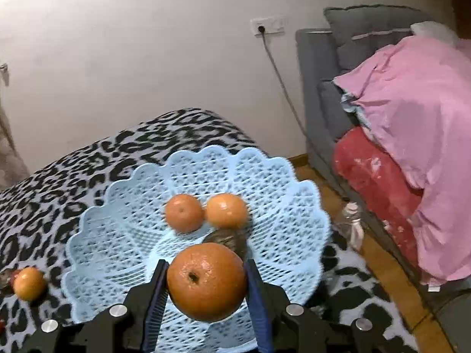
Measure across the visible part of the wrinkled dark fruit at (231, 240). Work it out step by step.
Real span ≈ 3.1 cm
Edge pixels: (212, 232), (246, 247)
Apparent span = √((246 - 212)² + (247 - 232)²) = 37 px
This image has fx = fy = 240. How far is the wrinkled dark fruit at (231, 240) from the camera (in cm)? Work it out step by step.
Distance from the camera = focal length × real span / apparent span = 240 × 3.1 / 37 = 20.1 cm
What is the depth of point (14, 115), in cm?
91.6
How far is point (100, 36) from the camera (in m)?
0.819
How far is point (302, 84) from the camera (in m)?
1.110
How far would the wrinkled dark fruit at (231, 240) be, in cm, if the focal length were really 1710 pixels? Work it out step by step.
Distance from the camera = focal length × real span / apparent span = 1710 × 3.1 / 37 = 143.3 cm
